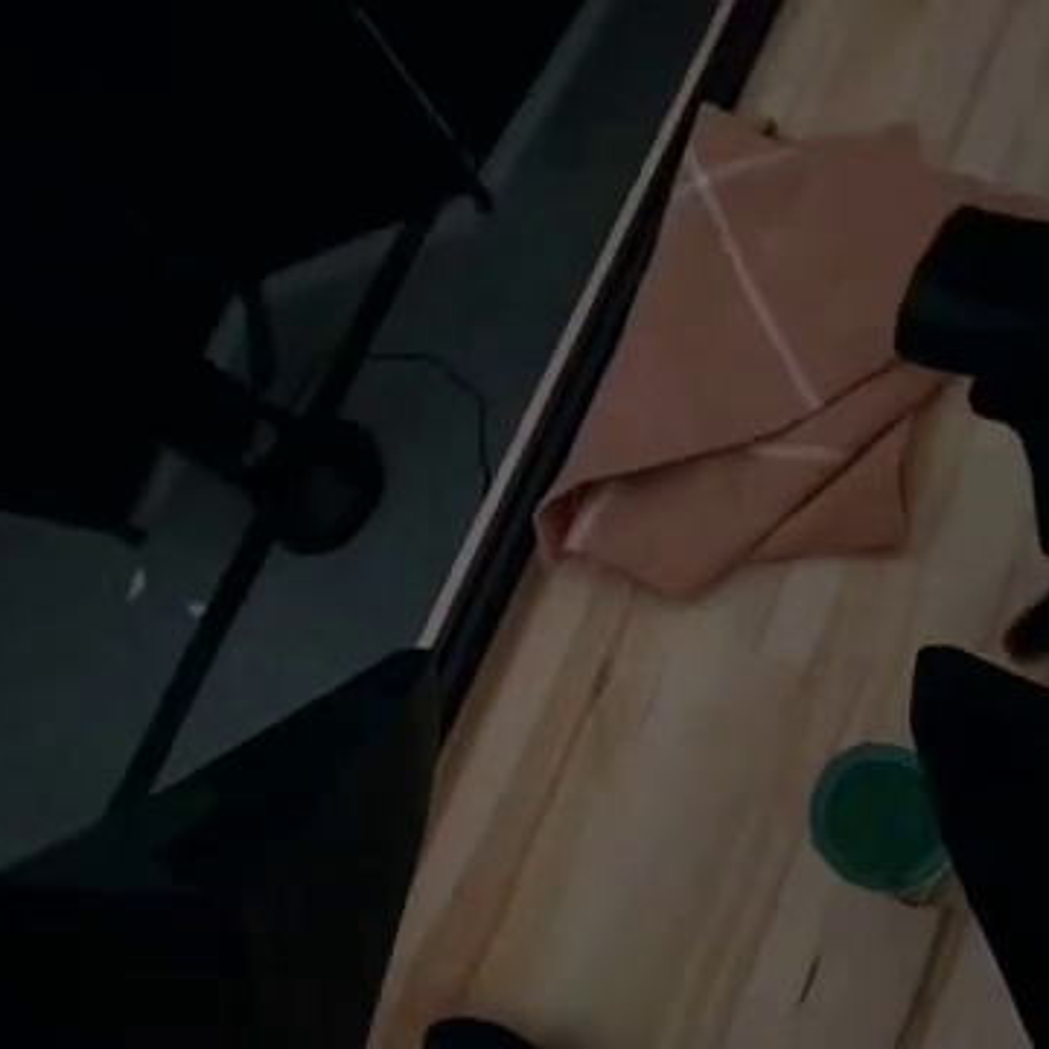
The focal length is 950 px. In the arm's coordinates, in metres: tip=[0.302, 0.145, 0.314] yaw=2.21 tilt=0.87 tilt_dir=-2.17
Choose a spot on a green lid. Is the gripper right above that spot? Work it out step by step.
Green lid: pixel (881, 826)
Going straight down, the gripper lands at: (891, 882)
Gap right in the picture ≈ 0.000 m
Gap up in the picture ≈ 0.016 m
Picture right, in the arm's axes = (cos(yaw), sin(yaw)) = (cos(2.21), sin(2.21)) = (-0.597, 0.803)
Picture up, in the arm's axes = (-sin(yaw), cos(yaw)) = (-0.803, -0.597)
Move = gap right × picture right + gap up × picture up = 0.000 × (-0.597, 0.803) + 0.016 × (-0.803, -0.597) = (-0.013, -0.010) m
Goal = tip + move = (0.302, 0.145) + (-0.013, -0.010) = (0.289, 0.135) m
Distance to move = √((-0.013)² + (-0.010)²) = 0.016 m
Lined up (within 0.02 m)? 0.016 < 0.02, so yes
